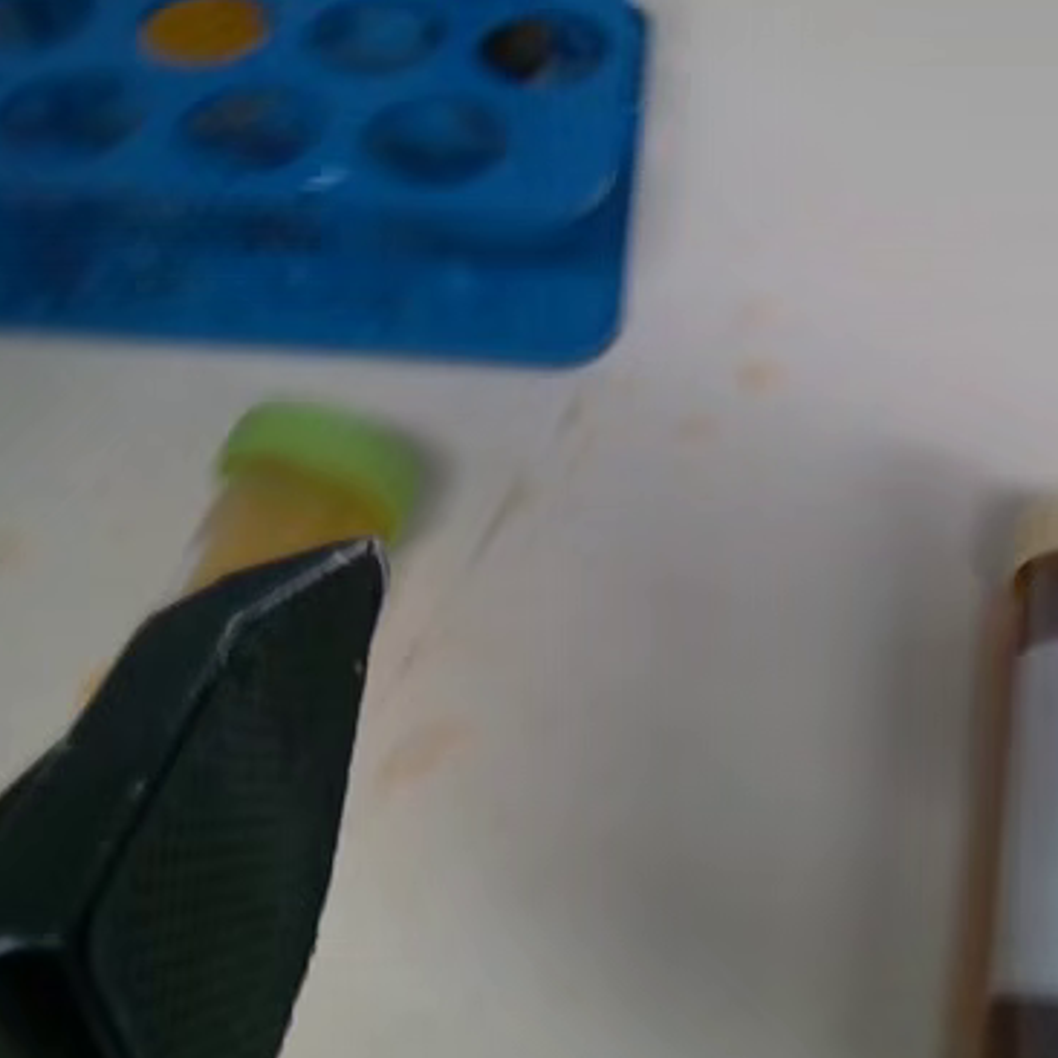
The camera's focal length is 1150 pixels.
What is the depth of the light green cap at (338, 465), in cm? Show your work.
Actual size ~ 3.6 cm
Endpoints: (236, 425), (419, 498)
Size in the image = sqrt((419 - 236)**2 + (498 - 425)**2) = 197 px
Distance from the camera = focal length * actual size / size in the image = 1150 * 3.6 / 197 = 21.0 cm
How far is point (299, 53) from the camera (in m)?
0.238
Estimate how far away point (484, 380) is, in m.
0.249
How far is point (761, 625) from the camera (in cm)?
22.0
